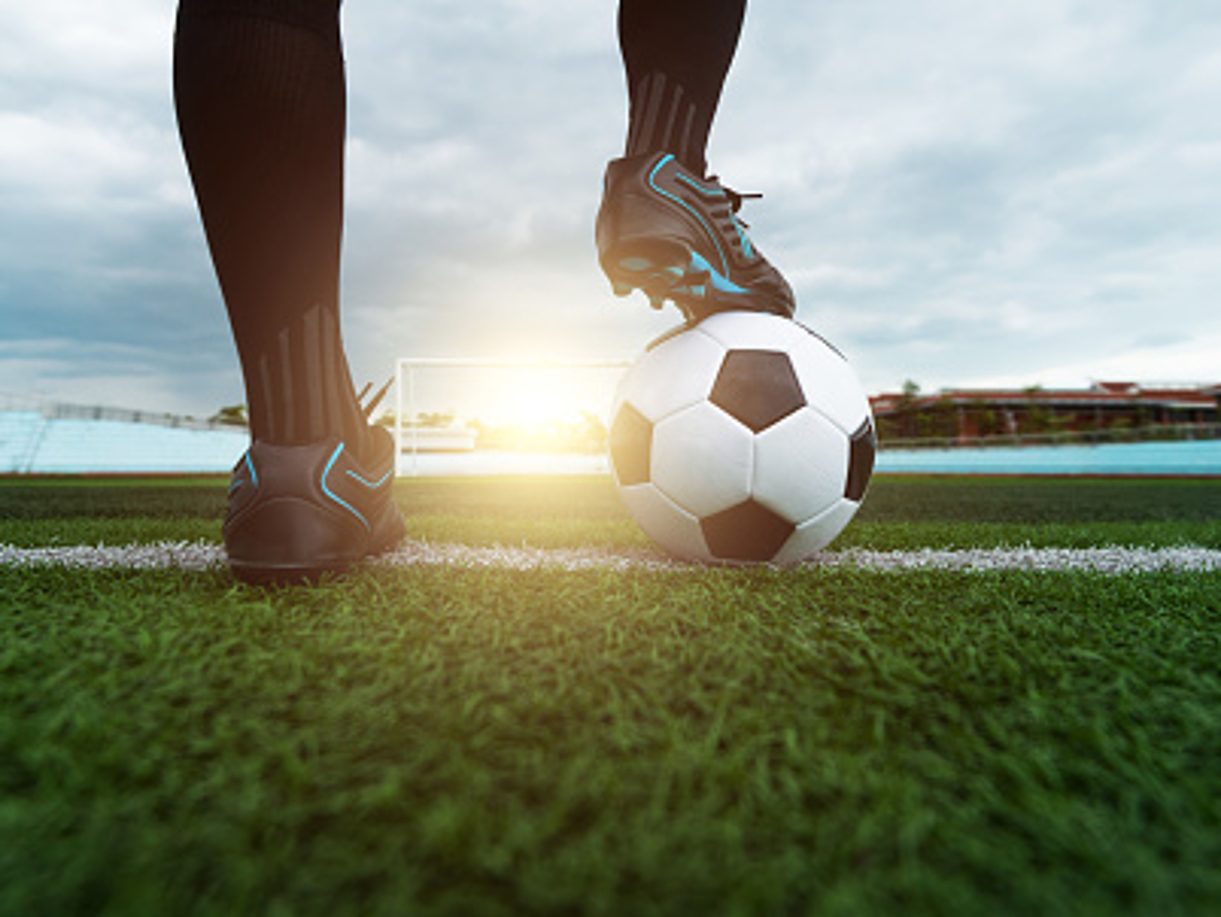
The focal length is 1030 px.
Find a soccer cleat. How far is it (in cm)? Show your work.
Location: (681, 241)
Edge pixels: (605, 183), (788, 317)
Size in pixels = √((788 - 605)² + (317 - 183)²) = 227 px
Real size ≈ 19.2 cm
Distance from the camera = focal length × real size / size in pixels = 1030 × 19.2 / 227 = 87.1 cm
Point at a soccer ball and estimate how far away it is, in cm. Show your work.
Location: (742, 441)
Edge pixels: (612, 426), (873, 453)
Size in pixels = √((873 - 612)² + (453 - 426)²) = 262 px
Real size ≈ 21.9 cm
Distance from the camera = focal length × real size / size in pixels = 1030 × 21.9 / 262 = 86.1 cm
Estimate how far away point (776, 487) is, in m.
0.834
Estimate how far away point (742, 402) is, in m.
0.844
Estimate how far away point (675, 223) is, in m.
0.859
